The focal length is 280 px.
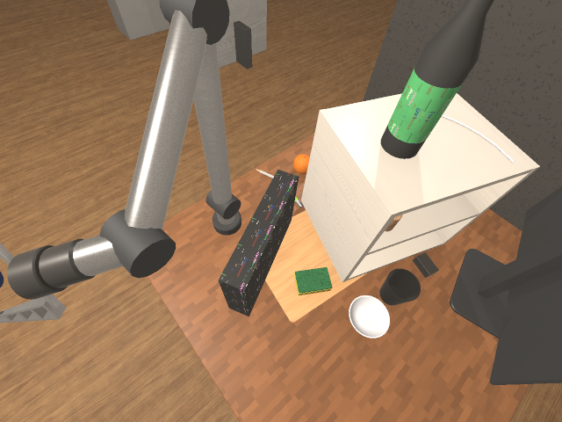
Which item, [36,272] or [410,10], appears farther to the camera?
[410,10]

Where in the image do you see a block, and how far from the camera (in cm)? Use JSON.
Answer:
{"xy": [425, 265], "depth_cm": 76.9}

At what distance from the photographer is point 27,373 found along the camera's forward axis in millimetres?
1181

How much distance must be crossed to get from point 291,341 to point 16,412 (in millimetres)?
1261

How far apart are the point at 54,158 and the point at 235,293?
1.950 m

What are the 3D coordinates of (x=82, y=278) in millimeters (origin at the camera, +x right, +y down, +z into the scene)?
(-249, 84, 349)

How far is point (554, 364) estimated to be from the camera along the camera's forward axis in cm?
45.5

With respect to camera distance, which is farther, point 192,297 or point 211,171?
point 192,297

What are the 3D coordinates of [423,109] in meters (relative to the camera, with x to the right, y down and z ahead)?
(0.231, -0.164, 0.451)

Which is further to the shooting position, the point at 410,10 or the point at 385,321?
the point at 410,10

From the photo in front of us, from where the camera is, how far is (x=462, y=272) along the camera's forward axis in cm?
78.2

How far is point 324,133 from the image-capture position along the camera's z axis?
61.6 cm

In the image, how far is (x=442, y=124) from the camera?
1.990ft

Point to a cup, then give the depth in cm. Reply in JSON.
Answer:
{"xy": [399, 287], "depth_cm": 73.8}

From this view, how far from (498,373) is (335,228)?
0.435 meters

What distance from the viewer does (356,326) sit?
68.5cm

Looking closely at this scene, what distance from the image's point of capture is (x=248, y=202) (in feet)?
2.888

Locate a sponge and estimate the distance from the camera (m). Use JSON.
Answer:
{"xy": [313, 280], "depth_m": 0.725}

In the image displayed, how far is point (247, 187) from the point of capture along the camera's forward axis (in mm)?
912

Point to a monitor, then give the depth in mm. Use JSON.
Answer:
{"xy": [527, 301], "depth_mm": 596}

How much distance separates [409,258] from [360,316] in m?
0.237
